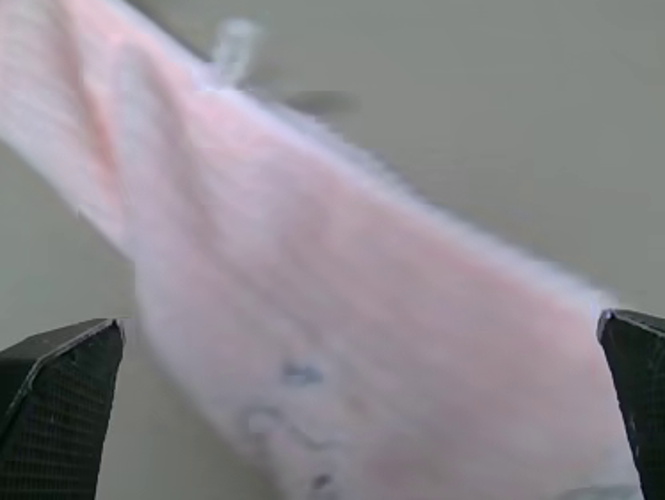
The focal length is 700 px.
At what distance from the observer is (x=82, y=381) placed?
86mm

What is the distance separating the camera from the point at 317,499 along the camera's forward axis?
0.19 m

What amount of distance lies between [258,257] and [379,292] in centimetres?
4.7

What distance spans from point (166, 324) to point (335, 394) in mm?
69

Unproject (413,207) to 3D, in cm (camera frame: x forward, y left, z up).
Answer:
(25.0, -2.8, 1.5)

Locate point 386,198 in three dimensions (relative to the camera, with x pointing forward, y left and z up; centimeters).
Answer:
(25.4, -1.9, 1.8)

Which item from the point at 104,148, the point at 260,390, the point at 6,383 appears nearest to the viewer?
the point at 6,383

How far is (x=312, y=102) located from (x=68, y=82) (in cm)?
12.9

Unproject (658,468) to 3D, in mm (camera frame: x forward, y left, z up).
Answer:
(86, -39, -26)

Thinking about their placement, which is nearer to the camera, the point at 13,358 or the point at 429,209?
the point at 13,358

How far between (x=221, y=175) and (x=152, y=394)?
0.319ft

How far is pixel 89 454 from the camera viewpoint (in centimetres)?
8.6

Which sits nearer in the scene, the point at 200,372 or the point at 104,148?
the point at 200,372

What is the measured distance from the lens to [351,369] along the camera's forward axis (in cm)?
21.3

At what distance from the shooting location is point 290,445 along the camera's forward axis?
0.20 m

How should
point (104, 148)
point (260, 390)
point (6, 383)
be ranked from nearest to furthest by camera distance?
point (6, 383)
point (260, 390)
point (104, 148)

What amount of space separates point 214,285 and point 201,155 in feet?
0.23

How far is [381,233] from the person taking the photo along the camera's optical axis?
245mm

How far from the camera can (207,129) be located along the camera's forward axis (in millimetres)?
304

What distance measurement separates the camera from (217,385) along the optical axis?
0.725ft

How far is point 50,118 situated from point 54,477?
30.2 centimetres

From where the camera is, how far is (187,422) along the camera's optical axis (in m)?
0.21
